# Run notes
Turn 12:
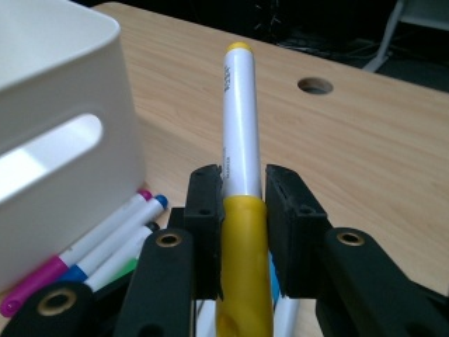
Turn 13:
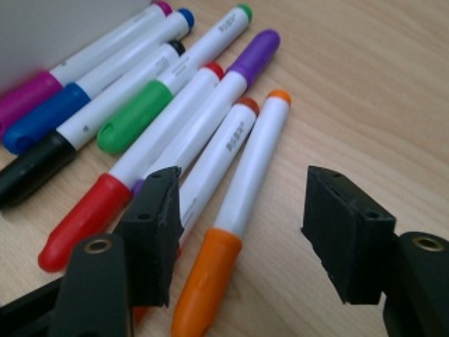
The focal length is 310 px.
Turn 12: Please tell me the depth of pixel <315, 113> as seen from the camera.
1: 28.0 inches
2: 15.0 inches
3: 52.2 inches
2
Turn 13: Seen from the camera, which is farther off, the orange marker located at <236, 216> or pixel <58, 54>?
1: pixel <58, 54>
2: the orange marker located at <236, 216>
1
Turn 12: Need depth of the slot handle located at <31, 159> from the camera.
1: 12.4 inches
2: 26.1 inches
1
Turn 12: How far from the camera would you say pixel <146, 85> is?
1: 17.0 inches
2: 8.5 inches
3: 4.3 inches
1
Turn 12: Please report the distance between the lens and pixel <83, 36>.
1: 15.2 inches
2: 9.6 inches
2
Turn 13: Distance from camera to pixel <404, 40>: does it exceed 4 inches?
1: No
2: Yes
2
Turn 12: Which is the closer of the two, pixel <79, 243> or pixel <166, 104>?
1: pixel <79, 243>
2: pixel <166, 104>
1
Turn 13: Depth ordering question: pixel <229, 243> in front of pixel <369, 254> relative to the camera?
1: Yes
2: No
2
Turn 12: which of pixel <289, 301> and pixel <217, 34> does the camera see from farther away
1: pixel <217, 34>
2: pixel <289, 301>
1
